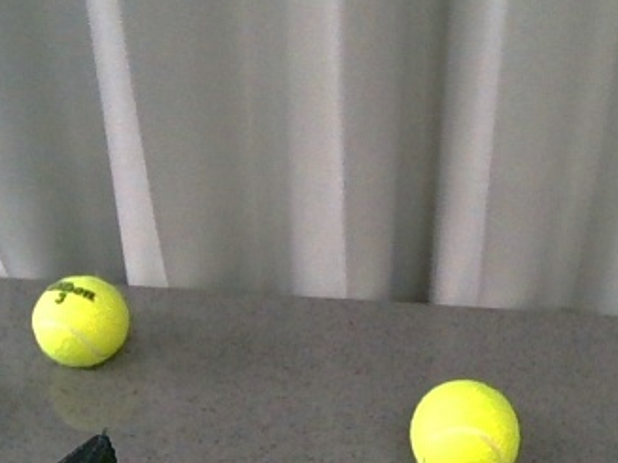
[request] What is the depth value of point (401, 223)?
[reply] 26.1 inches
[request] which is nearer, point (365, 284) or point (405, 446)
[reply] point (405, 446)
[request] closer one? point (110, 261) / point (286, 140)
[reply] point (286, 140)
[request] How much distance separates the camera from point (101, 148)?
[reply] 26.3 inches
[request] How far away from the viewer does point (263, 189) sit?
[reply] 26.5 inches
